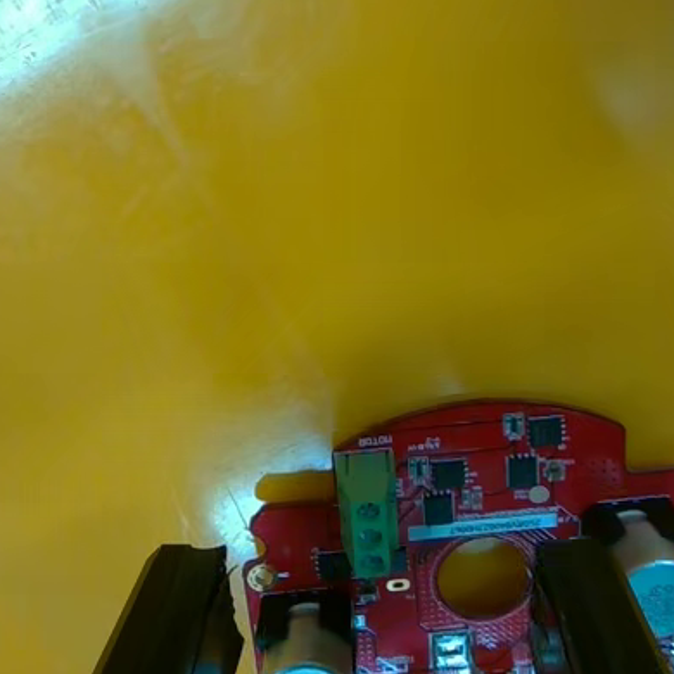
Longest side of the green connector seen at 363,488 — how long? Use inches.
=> About 0.8 in.
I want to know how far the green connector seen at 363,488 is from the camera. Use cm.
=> Maybe 11.4 cm.
